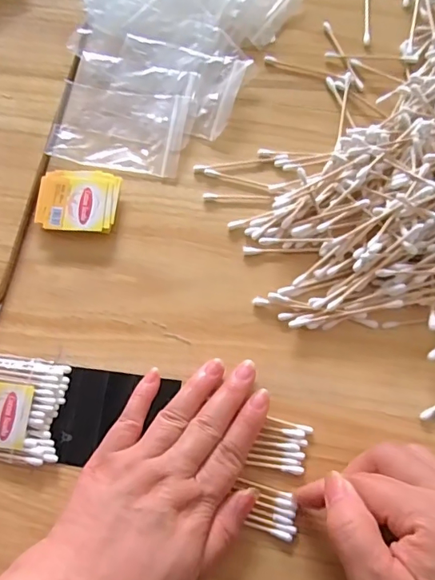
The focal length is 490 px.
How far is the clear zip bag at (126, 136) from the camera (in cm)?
37.8
